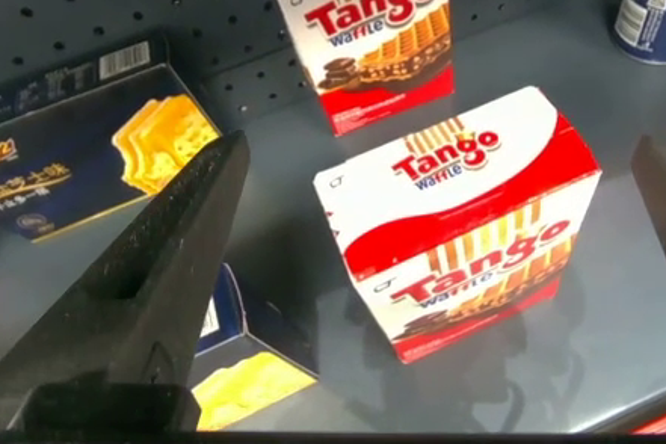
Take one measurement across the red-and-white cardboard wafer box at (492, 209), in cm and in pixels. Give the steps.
Real size ~ 9.6 cm
Endpoints: (350, 274), (595, 163)
Size in the image = sqrt((595 - 350)**2 + (274 - 163)**2) = 269 px
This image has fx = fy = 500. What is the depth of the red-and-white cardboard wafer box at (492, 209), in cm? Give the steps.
Distance from the camera = focal length * real size / size in the image = 500 * 9.6 / 269 = 17.8 cm
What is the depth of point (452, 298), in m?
0.22
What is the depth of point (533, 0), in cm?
41.1
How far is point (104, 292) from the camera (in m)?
0.08
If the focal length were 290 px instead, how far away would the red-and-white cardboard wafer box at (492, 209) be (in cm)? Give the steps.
Distance from the camera = focal length * real size / size in the image = 290 * 9.6 / 269 = 10.3 cm
